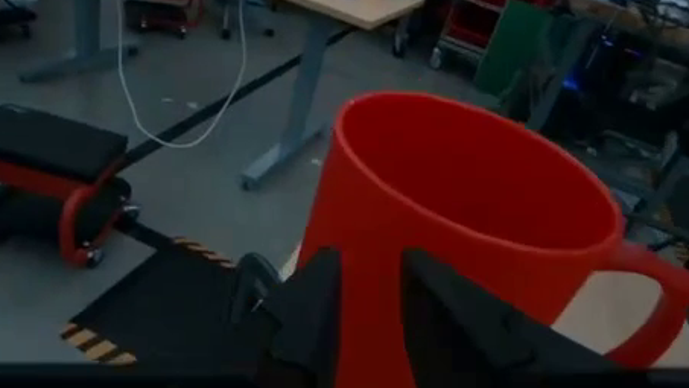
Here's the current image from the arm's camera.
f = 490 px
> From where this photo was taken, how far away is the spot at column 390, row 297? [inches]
5.1 inches
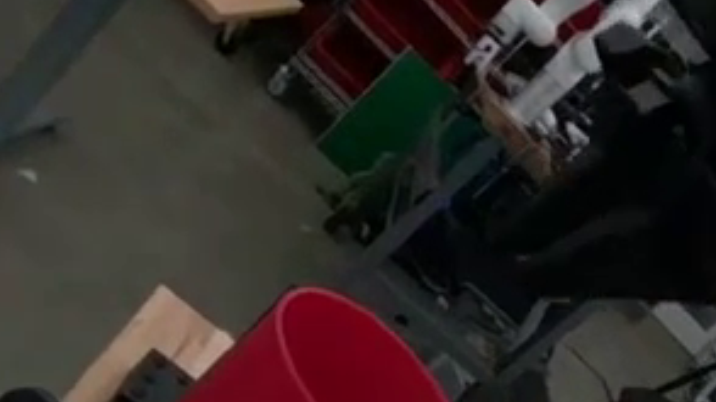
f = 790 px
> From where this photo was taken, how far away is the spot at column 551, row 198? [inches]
11.8 inches
